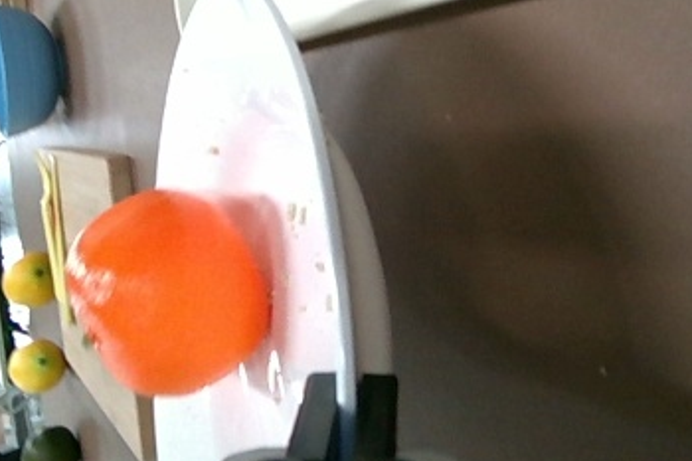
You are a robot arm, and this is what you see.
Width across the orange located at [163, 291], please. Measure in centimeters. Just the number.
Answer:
5.6
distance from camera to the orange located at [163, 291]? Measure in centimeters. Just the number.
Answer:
23.7
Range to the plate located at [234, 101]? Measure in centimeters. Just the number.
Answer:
25.0
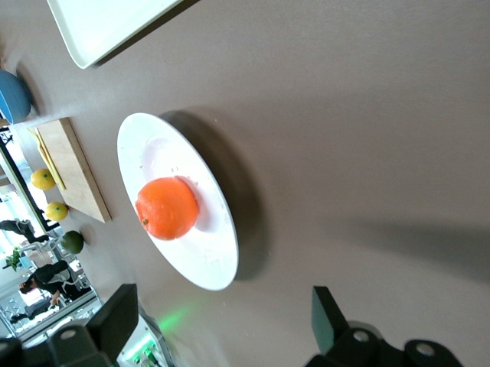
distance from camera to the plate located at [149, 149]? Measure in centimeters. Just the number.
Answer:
35.7
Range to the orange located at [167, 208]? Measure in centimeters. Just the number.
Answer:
31.8
